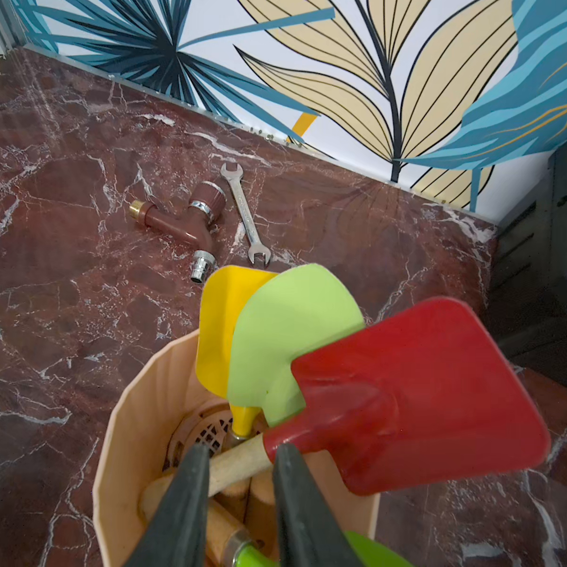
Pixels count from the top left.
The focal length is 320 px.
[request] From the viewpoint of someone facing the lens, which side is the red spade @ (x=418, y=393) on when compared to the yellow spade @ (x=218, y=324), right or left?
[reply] left
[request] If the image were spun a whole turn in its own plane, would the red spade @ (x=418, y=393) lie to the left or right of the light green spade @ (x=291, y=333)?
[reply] right
